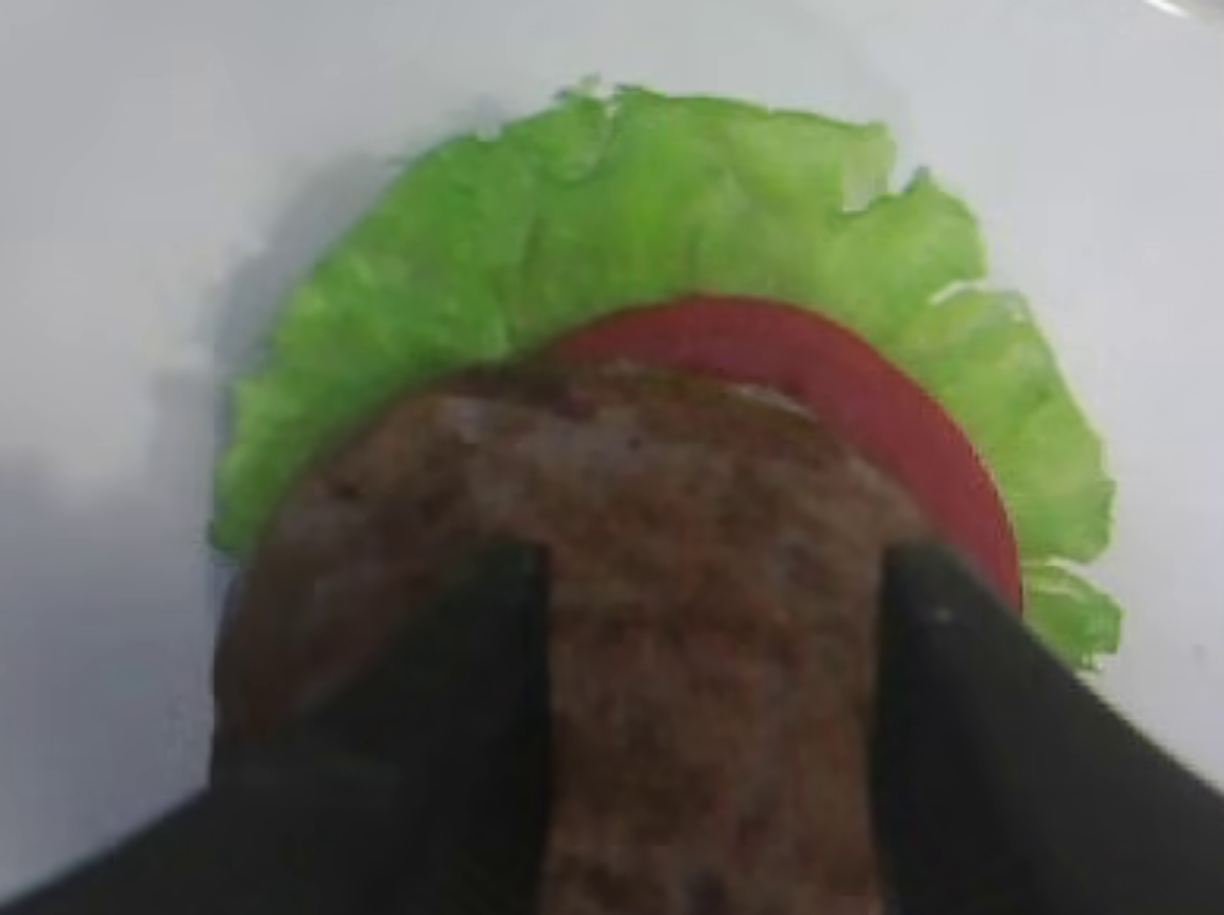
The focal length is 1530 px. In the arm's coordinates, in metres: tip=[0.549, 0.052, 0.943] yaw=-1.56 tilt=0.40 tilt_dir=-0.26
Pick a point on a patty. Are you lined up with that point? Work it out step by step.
Patty: at (712, 526)
Going straight down, the gripper lands at: (696, 620)
Offset right in the image ≈ 0.002 m
Offset up in the image ≈ 0.008 m
Image right, in the arm's axes = (cos(yaw), sin(yaw)) = (cos(-1.56), sin(-1.56)) = (0.011, -1.000)
Image up, in the arm's axes = (-sin(yaw), cos(yaw)) = (1.000, 0.011)
Move = offset right · image right + offset up · image up = 0.002 · (0.011, -1.000) + 0.008 · (1.000, 0.011) = (0.008, -0.002) m
New position = tip + move = (0.549, 0.052) + (0.008, -0.002) = (0.557, 0.050) m
Distance to move = √(0.008² + (-0.002)²) = 0.008 m
Lined up (within 0.02 m)? 0.008 < 0.02, so yes
